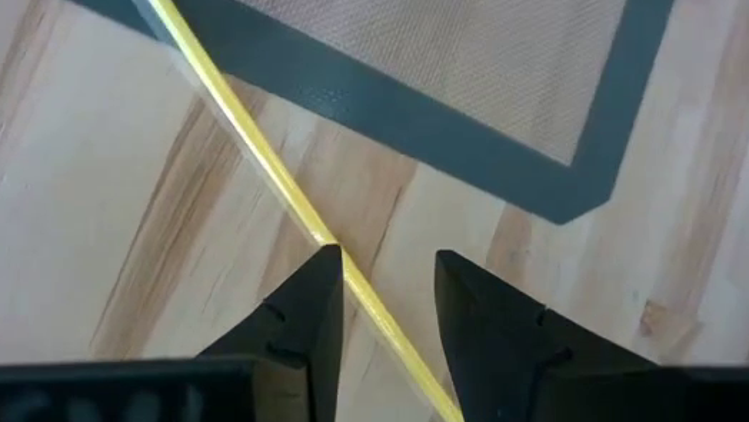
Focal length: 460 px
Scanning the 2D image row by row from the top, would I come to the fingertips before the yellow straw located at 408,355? Yes.
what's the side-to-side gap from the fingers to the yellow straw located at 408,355 Right by 1.3 centimetres.
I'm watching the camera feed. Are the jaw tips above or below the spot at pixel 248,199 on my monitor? Below.
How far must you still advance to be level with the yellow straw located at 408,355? 6.6 centimetres.
